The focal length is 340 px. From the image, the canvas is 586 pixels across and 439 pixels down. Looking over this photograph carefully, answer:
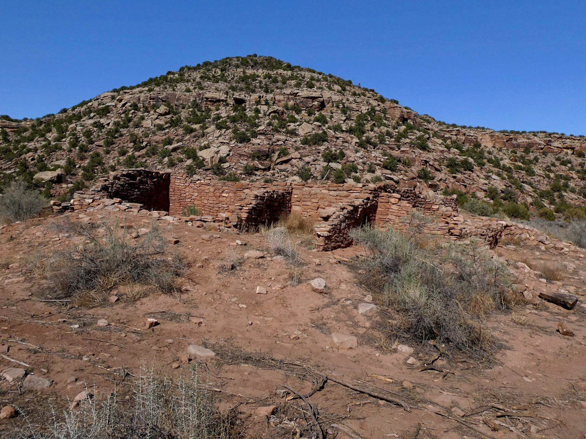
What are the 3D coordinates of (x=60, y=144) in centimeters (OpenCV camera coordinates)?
(-1703, -546, 2477)

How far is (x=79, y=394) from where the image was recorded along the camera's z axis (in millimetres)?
2564

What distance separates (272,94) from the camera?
29250mm

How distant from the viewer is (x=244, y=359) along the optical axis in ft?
11.5

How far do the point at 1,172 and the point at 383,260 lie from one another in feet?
86.1

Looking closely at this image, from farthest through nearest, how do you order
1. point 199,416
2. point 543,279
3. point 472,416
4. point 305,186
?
point 305,186 → point 543,279 → point 472,416 → point 199,416

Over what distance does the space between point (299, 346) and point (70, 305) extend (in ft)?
9.90

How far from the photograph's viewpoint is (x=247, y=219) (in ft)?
29.4

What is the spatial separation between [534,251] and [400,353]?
8249 millimetres

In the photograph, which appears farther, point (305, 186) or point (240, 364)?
point (305, 186)

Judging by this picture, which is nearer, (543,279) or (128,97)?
(543,279)

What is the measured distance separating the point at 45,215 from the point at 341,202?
8.03 meters

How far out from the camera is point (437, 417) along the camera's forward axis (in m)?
2.82

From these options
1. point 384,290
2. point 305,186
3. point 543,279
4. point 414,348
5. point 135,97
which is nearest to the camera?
point 414,348

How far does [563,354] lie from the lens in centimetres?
420

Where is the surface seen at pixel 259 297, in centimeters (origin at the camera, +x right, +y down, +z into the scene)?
(-50, 115, 499)

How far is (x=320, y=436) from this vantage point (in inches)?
95.5

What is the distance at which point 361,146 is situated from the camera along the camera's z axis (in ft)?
76.9

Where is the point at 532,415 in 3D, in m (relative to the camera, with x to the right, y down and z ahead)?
(2.05, 1.68, 2.90)

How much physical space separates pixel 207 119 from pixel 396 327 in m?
24.6

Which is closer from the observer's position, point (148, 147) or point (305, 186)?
point (305, 186)

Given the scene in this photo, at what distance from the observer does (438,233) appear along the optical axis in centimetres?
933

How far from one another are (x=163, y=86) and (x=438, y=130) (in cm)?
2604
